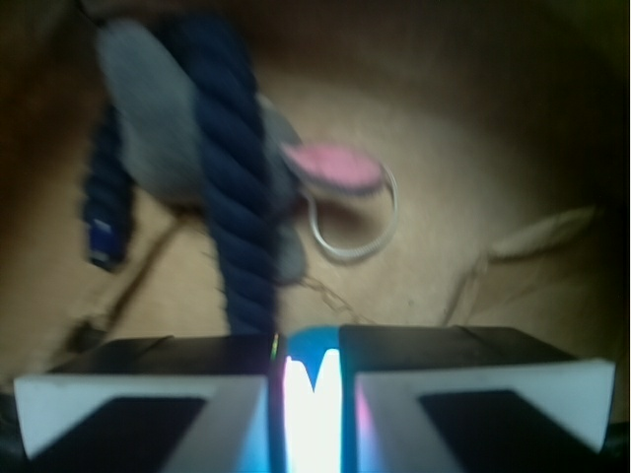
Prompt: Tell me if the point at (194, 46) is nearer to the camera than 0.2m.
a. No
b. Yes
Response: b

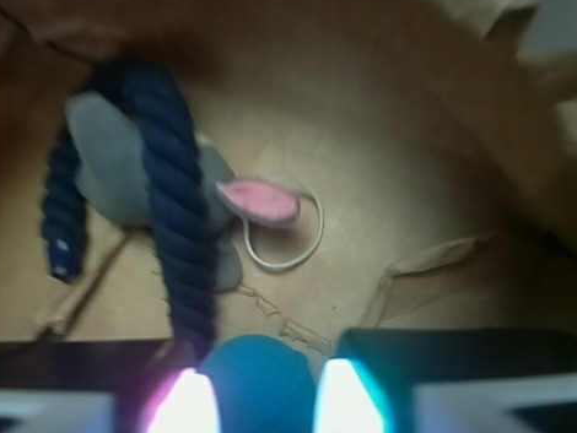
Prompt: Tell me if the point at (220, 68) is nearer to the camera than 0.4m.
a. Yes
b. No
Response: a

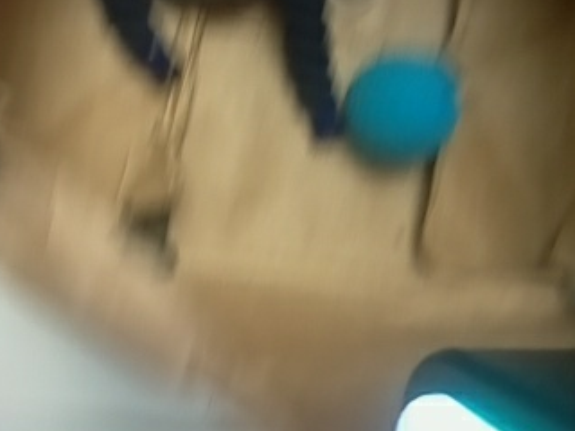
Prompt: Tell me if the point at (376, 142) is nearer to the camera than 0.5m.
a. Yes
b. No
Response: a

